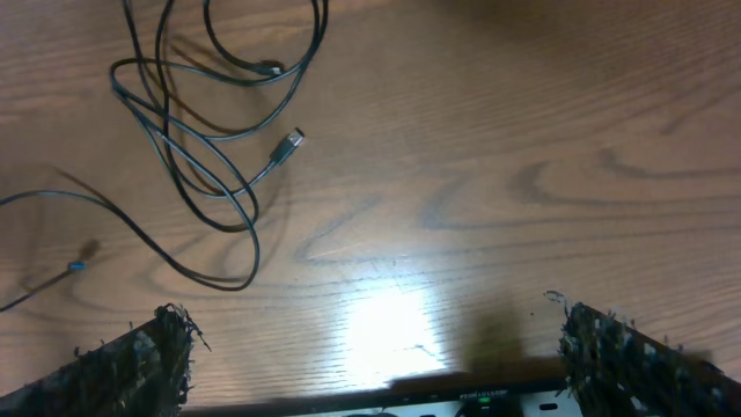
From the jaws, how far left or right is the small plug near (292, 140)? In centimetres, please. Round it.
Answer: left by 8 centimetres
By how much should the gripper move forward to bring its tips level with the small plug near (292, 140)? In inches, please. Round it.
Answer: around 12 inches
